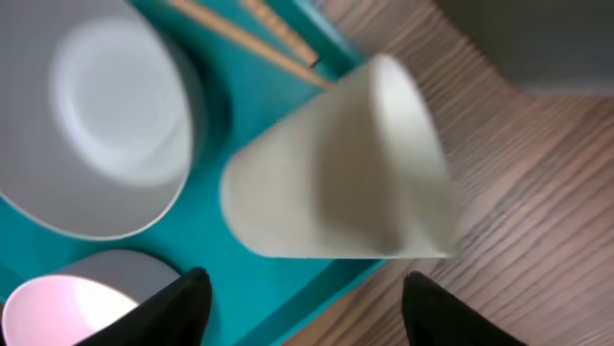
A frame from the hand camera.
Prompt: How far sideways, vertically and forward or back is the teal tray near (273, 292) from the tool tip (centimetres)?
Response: Left by 2.2 cm, then down by 9.3 cm, then forward by 8.4 cm

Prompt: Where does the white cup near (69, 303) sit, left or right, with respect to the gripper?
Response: Left

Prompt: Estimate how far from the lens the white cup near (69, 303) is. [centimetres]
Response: 20.9 cm

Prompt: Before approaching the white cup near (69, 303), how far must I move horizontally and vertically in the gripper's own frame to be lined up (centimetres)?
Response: Left by 16.0 cm, then down by 9.8 cm

